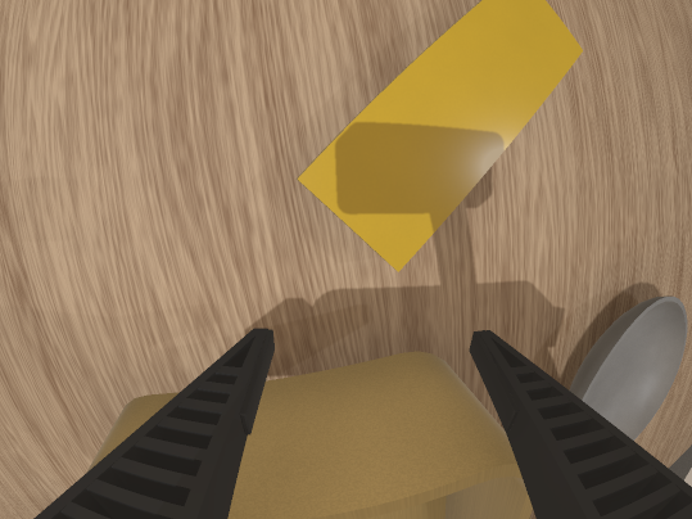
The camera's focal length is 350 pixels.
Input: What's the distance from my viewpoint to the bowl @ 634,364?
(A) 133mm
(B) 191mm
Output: (B)
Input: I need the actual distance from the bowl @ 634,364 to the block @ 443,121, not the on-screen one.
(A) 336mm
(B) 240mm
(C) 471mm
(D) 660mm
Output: (B)
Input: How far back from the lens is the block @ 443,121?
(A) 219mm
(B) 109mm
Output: (B)
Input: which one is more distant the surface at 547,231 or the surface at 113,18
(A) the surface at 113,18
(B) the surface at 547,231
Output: (B)
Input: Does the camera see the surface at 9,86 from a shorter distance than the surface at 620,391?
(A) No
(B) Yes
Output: (B)
